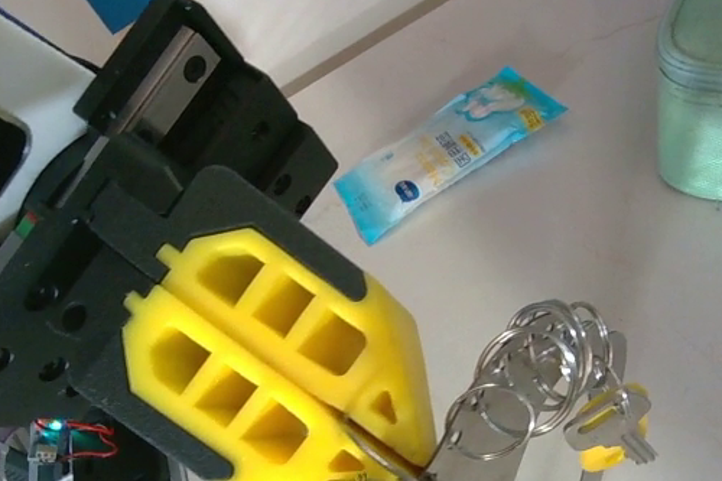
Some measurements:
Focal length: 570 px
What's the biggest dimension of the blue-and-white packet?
17.4cm

